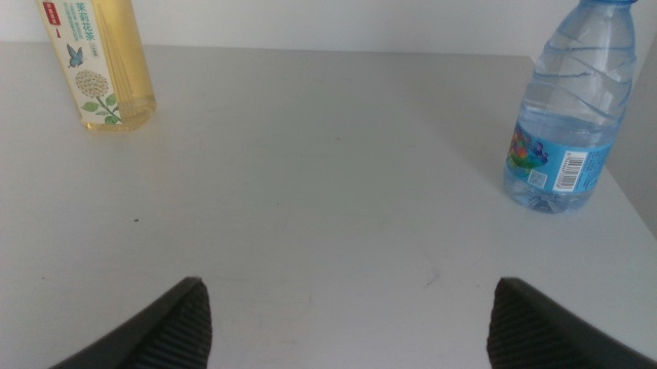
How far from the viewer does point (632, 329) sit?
26.1cm

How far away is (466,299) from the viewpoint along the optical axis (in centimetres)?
27.8

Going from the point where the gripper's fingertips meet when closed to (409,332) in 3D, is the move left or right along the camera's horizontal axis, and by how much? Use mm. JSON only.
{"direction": "right", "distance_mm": 38}

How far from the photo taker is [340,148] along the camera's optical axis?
0.420 m

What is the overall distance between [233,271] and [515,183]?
21.0cm

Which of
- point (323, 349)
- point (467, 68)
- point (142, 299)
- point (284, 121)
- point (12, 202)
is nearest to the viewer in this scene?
point (323, 349)

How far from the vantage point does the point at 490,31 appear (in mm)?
592

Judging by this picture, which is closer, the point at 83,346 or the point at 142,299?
the point at 83,346

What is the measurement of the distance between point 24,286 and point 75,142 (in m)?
0.172

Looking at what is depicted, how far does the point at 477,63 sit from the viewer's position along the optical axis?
588 millimetres

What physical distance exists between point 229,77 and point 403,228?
313mm

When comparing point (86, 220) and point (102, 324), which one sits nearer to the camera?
point (102, 324)

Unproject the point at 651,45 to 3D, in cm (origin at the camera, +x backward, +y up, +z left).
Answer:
(-57.1, 17.1, -39.7)

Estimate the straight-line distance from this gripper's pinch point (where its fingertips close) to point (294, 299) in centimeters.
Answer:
16.7

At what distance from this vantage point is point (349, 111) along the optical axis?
47.9 cm

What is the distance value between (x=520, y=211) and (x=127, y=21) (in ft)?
1.174

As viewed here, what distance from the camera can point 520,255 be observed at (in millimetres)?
307

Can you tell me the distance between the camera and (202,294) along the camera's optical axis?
0.110 metres

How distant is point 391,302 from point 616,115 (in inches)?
7.26

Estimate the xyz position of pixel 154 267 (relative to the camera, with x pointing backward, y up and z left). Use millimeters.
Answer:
(-302, -54, 113)

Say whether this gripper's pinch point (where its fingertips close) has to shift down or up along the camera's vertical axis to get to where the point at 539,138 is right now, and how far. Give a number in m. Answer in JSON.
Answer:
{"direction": "up", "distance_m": 0.062}

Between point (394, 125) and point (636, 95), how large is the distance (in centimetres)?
36.5

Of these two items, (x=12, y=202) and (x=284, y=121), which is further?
(x=284, y=121)

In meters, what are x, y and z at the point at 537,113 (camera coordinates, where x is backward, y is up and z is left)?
(-0.312, 0.047, -0.139)

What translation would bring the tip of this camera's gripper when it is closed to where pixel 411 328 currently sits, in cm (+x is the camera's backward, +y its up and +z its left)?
(-14.3, -5.0, -4.0)

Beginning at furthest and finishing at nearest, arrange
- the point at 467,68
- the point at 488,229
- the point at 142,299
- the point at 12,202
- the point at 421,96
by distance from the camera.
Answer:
the point at 467,68 → the point at 421,96 → the point at 12,202 → the point at 488,229 → the point at 142,299

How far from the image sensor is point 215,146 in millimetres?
421
